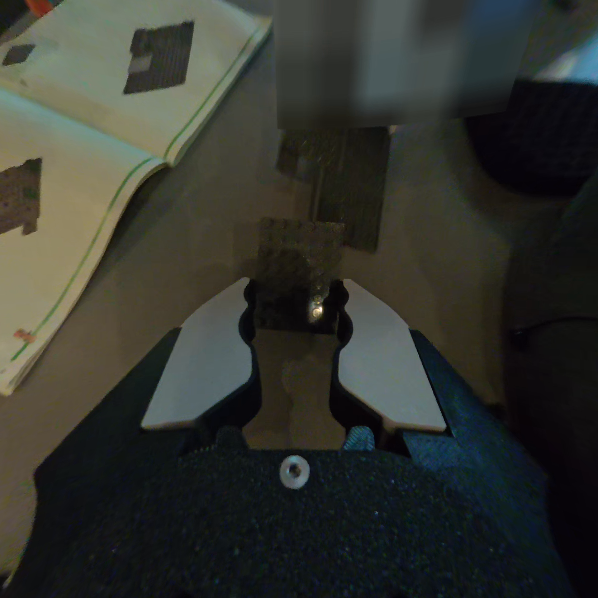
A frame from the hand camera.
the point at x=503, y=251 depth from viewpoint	22.4 centimetres
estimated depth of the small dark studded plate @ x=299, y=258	14.4 centimetres
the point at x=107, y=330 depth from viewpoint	17.3 centimetres
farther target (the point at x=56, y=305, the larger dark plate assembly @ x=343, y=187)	The larger dark plate assembly @ x=343, y=187
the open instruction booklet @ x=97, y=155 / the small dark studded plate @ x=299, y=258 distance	17.3 centimetres
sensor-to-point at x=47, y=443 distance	15.3 centimetres
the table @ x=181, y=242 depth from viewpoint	19.4 centimetres
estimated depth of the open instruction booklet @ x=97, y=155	18.3 centimetres
